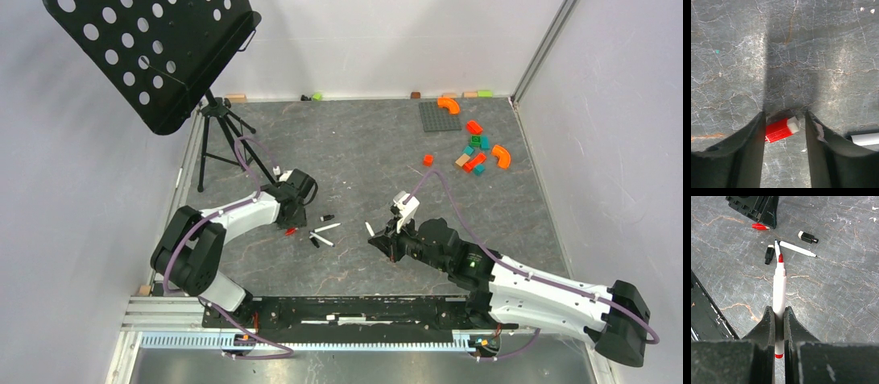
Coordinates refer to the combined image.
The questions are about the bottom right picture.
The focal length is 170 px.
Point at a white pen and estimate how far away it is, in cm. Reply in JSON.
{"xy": [797, 249], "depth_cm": 32.5}
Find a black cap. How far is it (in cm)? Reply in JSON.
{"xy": [808, 236], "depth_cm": 32.2}
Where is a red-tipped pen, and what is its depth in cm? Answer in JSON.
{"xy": [779, 288], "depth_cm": 12.2}
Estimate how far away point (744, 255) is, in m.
0.364
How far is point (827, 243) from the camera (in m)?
0.318
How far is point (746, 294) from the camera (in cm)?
33.3
